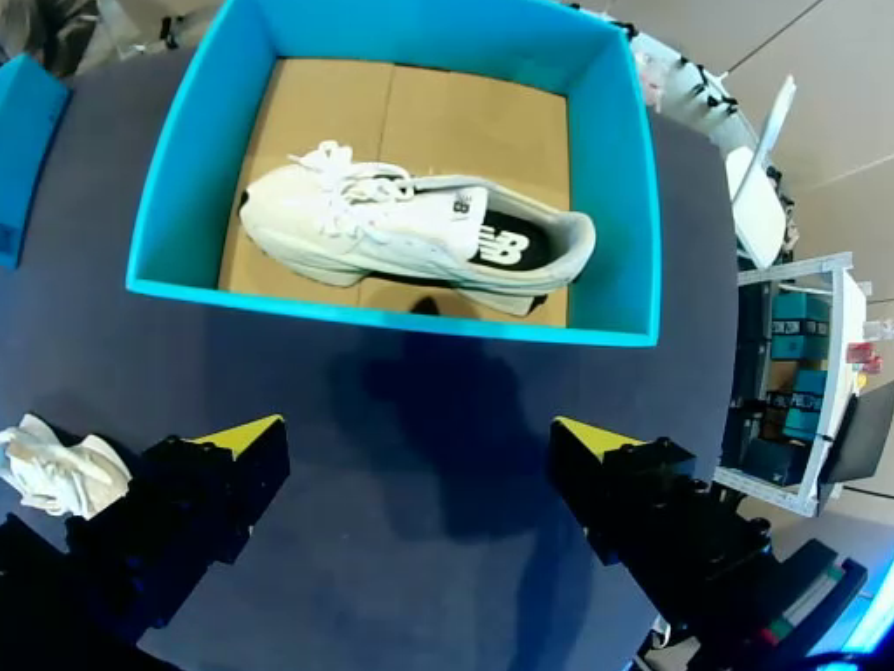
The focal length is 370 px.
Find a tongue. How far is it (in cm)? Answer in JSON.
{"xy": [447, 217], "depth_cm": 24.2}
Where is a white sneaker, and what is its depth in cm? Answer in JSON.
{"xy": [337, 219], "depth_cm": 25.9}
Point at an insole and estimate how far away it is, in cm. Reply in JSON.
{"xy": [512, 243], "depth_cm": 31.1}
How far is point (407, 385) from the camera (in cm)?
34.0
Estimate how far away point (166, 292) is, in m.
0.194
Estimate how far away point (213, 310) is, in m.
0.329
